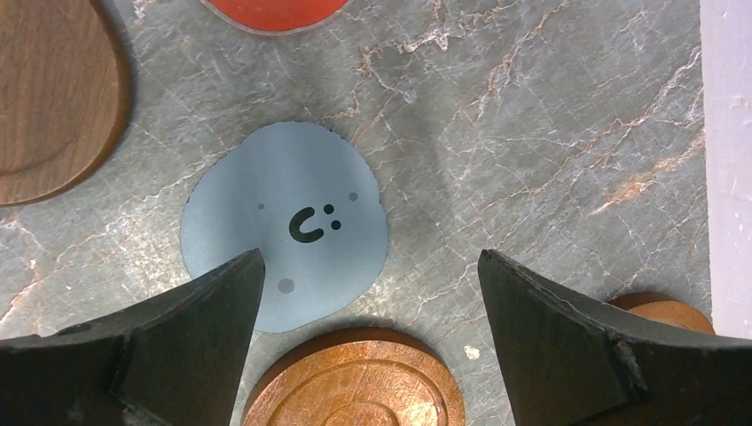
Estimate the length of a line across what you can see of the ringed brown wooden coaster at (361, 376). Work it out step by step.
Real size ≈ 8.8 cm
Edge pixels: (262, 376), (452, 376)
Size in pixels = 452 − 262 = 190 px
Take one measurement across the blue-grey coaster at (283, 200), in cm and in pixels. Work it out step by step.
Real size ≈ 8.1 cm
Edge pixels: (226, 155), (348, 303)
Size in pixels = √((348 − 226)² + (303 − 155)²) = 192 px
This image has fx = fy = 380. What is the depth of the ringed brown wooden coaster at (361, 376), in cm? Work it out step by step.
Depth = focal length × real size / size in pixels = 380 × 8.8 / 190 = 17.6 cm
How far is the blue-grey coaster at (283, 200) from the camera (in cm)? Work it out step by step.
Depth = focal length × real size / size in pixels = 380 × 8.1 / 192 = 16.0 cm
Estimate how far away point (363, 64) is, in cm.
15.0
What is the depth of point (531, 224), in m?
0.184
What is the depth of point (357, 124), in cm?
15.5
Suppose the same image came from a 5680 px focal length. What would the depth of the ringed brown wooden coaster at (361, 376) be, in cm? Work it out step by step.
Depth = focal length × real size / size in pixels = 5680 × 8.8 / 190 = 263.1 cm
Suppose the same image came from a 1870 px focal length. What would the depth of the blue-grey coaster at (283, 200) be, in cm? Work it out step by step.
Depth = focal length × real size / size in pixels = 1870 × 8.1 / 192 = 78.9 cm
